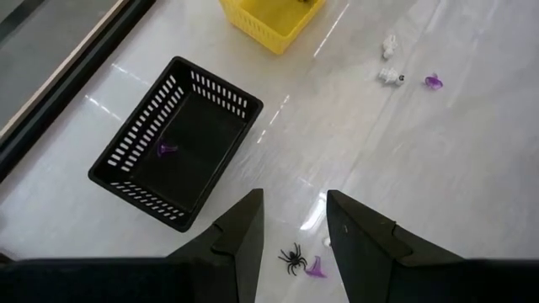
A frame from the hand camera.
### To push the black basket @ (136, 143) out of the shot without it ever being centred, should the camera turn right or left?
right

### Would the horizontal pixel coordinate of the centre be larger than that of the black basket @ (136, 143)?
yes

